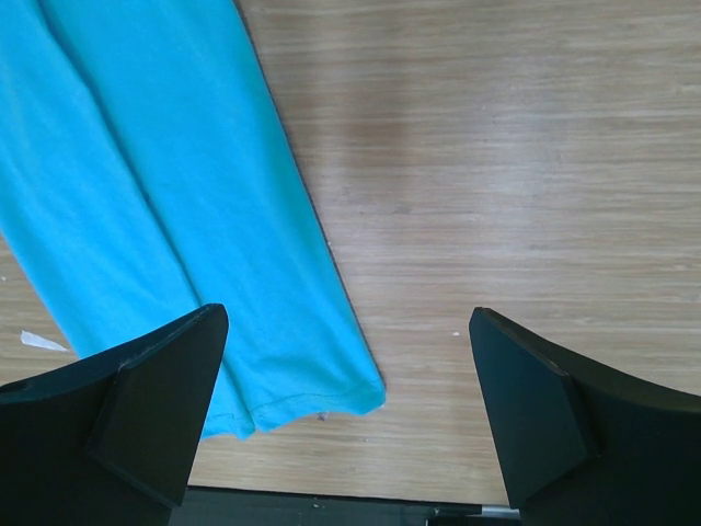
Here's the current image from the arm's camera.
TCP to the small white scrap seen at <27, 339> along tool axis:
8 cm.
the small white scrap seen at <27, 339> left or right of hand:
Left.
